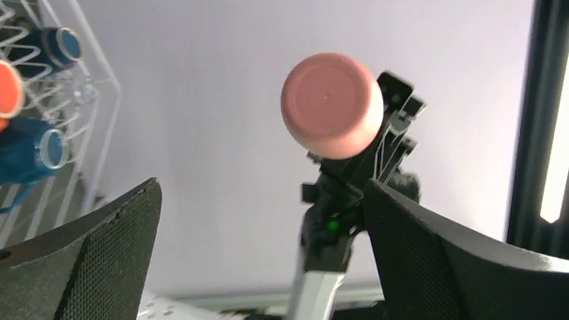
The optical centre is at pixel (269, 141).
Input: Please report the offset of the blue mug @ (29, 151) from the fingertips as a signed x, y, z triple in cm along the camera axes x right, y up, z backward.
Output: (-25.5, 0.8, -24.3)
